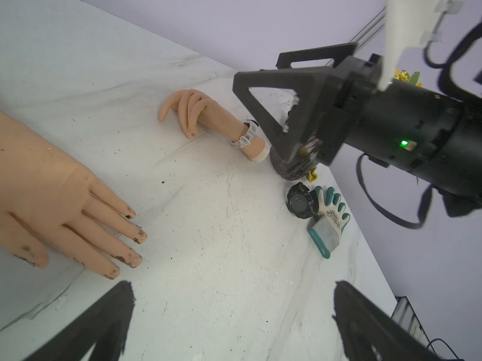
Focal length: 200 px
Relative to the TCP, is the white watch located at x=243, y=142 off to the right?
yes

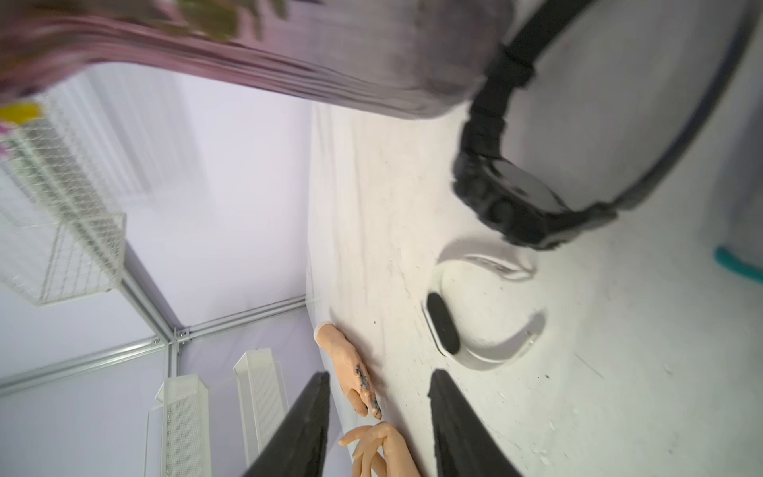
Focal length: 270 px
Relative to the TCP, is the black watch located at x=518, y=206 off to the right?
yes

